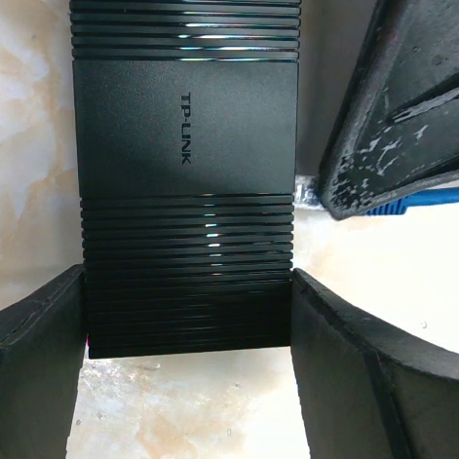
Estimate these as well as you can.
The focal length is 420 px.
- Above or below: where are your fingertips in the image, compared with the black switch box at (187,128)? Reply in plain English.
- In the image, the fingertips are below the black switch box at (187,128).
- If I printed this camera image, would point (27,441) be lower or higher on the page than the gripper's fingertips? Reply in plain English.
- In the camera image, point (27,441) appears lower than the gripper's fingertips.
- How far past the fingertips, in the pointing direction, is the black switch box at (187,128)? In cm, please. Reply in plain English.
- 1.8 cm along the approach axis.
